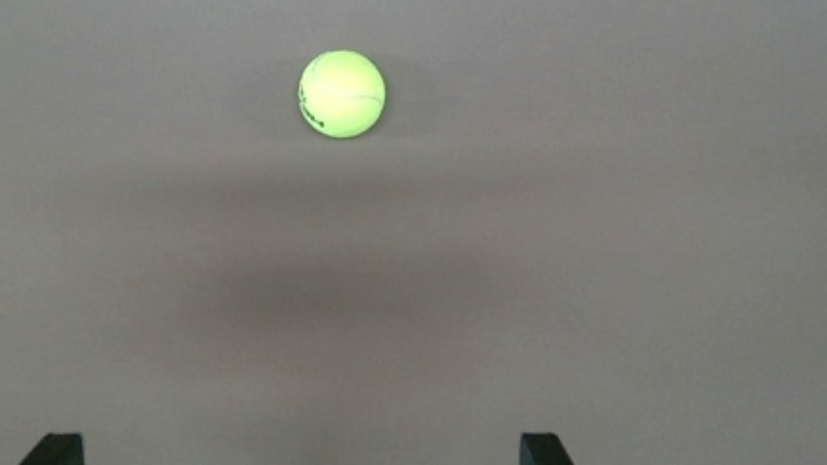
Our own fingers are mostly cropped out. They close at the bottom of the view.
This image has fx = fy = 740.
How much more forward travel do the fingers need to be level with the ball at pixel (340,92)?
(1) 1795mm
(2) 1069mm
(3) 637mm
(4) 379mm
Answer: 4
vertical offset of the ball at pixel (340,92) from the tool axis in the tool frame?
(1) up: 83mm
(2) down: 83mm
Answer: 1
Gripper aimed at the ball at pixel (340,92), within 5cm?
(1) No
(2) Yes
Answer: 1
